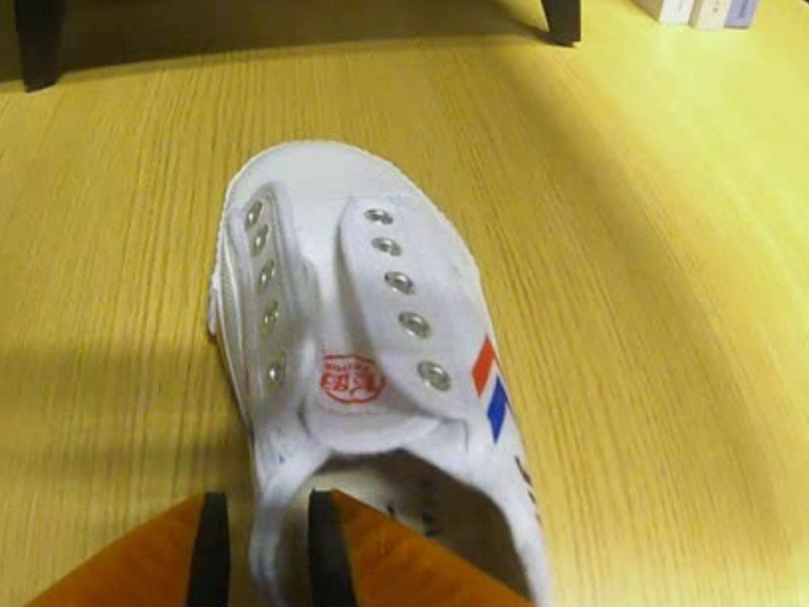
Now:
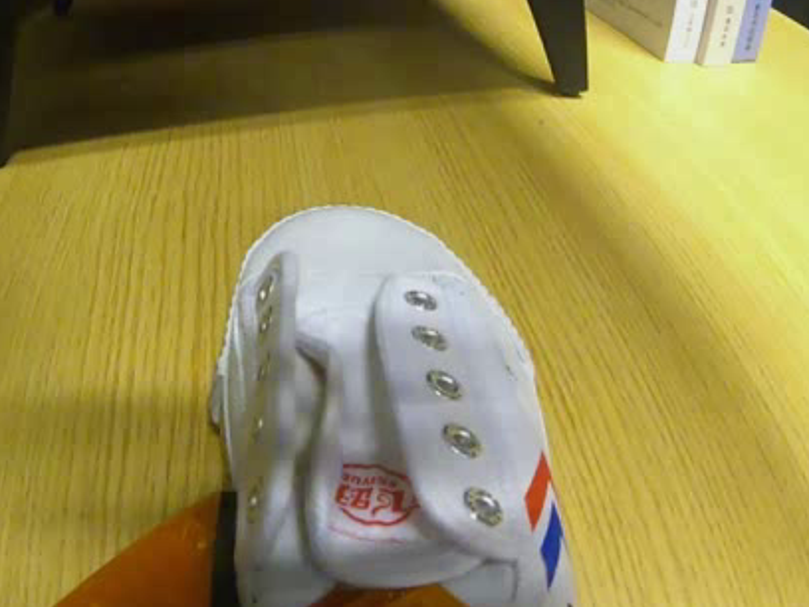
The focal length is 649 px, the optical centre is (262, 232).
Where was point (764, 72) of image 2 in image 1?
[752, 38]
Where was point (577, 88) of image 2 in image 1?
[570, 38]
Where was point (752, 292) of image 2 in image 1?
[708, 227]
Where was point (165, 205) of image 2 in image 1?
[198, 122]
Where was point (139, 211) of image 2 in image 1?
[176, 127]
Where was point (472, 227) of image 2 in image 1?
[462, 151]
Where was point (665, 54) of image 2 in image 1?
[659, 15]
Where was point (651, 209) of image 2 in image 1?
[623, 148]
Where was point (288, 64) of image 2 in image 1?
[312, 5]
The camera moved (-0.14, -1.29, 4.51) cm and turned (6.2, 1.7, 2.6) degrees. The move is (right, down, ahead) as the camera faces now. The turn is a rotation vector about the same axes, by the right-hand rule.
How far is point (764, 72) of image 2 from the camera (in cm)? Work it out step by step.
Same point in image 1: (752, 38)
Lens distortion: too large to triangulate
Depth ~ 34.1 cm
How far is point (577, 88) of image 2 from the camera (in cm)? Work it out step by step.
Same point in image 1: (570, 38)
Lens distortion: too large to triangulate
Depth ~ 31.3 cm
